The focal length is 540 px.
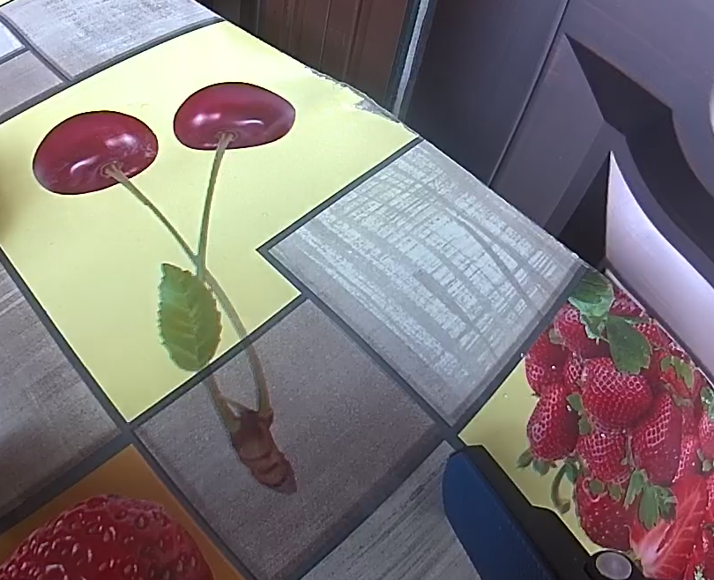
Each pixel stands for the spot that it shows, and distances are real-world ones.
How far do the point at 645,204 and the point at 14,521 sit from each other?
1.413 feet

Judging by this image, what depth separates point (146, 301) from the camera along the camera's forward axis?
4.92 inches

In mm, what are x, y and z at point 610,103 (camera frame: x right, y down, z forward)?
(192, -131, 352)

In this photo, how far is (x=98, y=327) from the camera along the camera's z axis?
0.388ft

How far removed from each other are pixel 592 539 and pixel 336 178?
0.121 metres

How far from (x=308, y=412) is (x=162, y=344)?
0.122 ft

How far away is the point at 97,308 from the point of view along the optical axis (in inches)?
4.76

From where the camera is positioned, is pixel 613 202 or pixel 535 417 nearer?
pixel 535 417

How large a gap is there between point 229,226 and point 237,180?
0.018 meters

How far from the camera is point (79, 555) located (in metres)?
0.090

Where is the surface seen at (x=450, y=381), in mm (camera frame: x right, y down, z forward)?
(23, 22, 130)

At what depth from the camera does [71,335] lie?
11.5 centimetres

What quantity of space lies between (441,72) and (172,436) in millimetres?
394

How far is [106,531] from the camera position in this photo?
9.4 centimetres

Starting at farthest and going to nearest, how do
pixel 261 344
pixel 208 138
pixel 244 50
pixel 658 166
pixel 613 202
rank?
1. pixel 613 202
2. pixel 658 166
3. pixel 244 50
4. pixel 208 138
5. pixel 261 344

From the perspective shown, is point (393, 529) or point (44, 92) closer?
point (393, 529)

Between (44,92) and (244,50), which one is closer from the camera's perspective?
(44,92)

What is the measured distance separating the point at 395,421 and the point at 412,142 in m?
0.094

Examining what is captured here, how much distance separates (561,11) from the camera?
33.1cm

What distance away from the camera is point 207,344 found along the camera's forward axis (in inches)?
4.83

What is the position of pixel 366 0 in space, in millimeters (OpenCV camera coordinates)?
(14, -172, 297)

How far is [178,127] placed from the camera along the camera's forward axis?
0.531 ft

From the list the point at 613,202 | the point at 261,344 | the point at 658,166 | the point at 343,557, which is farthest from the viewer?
the point at 613,202
